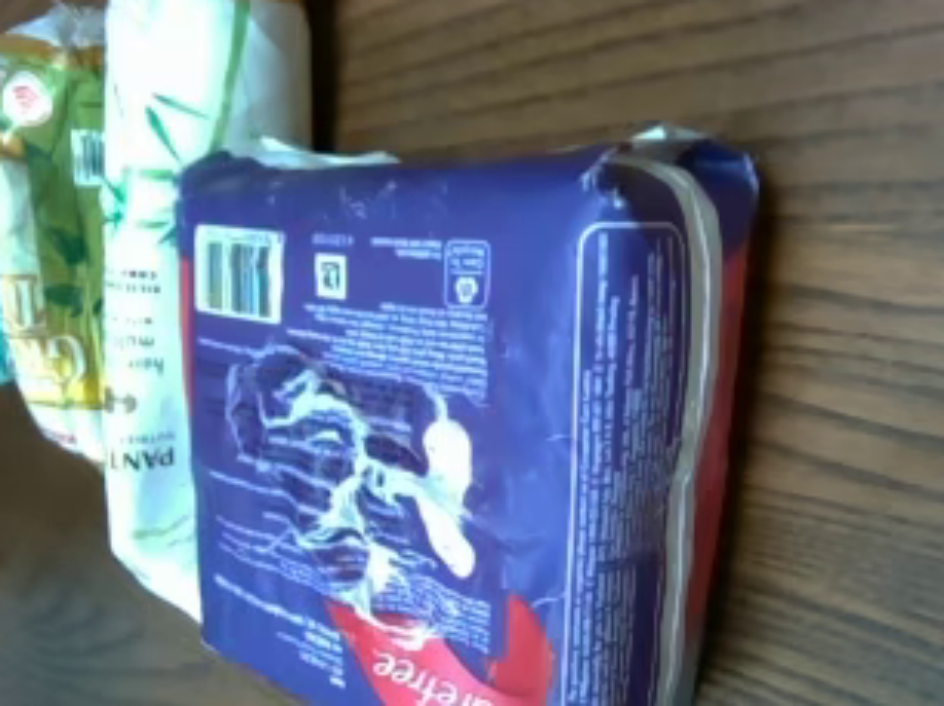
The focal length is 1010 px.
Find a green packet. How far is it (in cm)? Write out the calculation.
Position in the image: (47, 60)
Endpoints: (43, 20), (43, 430)
Span in pixels = 430 - 20 = 410 px
Actual span ≈ 12.1 cm
Depth = focal length * actual span / span in pixels = 1010 * 12.1 / 410 = 29.8 cm
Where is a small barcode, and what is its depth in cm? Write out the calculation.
Position in the image: (239, 251)
Endpoints: (234, 316), (240, 230)
Span in pixels = sqrt((240 - 234)^2 + (316 - 230)^2) = 86 px
Actual span ≈ 1.8 cm
Depth = focal length * actual span / span in pixels = 1010 * 1.8 / 86 = 21.1 cm
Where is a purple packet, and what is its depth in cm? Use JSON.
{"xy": [467, 322], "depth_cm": 17.3}
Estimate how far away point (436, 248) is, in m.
0.176
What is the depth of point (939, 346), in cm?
17.7
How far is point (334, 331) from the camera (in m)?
0.195
